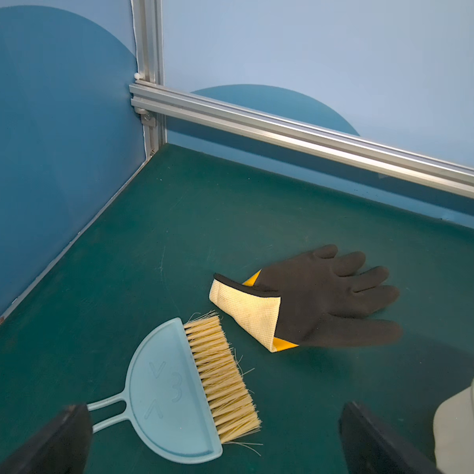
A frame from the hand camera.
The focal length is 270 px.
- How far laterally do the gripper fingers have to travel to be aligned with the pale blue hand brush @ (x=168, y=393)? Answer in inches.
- 1.6 in to the left, approximately.
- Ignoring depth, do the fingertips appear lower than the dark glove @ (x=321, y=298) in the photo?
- Yes.
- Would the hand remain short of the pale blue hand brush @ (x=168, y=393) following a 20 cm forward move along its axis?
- No
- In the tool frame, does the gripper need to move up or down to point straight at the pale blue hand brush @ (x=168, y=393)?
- It's down.
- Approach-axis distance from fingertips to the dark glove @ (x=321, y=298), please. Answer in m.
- 0.168 m along the approach axis.
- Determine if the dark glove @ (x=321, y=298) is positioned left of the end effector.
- No
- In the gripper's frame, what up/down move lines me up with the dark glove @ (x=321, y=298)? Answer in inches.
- Move the gripper 3.2 in down.
